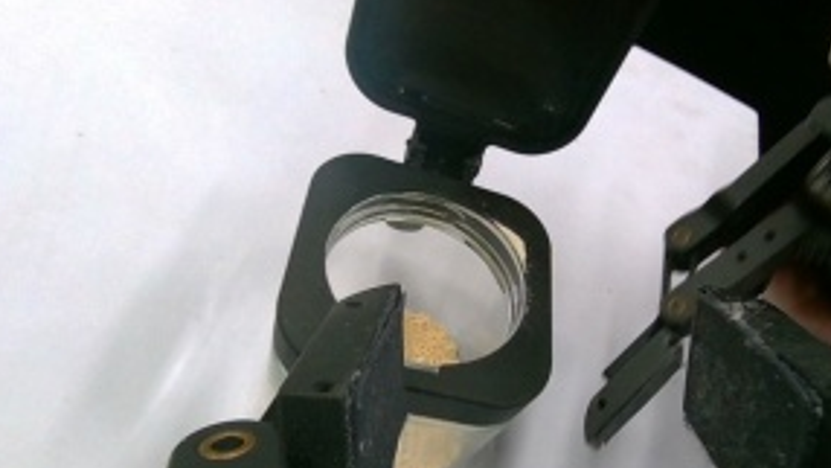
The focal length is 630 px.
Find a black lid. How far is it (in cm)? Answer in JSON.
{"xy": [486, 56], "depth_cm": 17.5}
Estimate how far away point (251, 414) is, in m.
0.220
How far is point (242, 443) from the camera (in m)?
0.072
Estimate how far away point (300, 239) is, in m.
0.167
